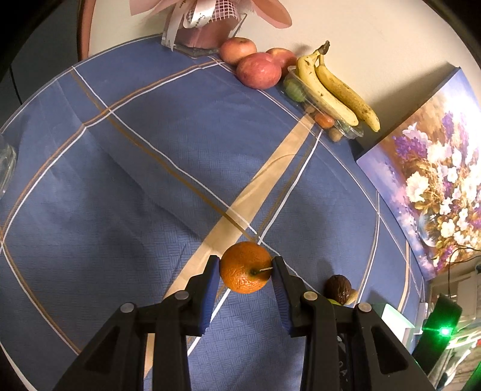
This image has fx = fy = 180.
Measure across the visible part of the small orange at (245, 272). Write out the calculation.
Physical span ≈ 3.4 cm
Edge pixels: (245, 241), (245, 293)
Span in the image = 293 − 241 = 52 px
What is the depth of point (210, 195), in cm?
17.5
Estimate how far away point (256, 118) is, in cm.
24.0
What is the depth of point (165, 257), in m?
0.142
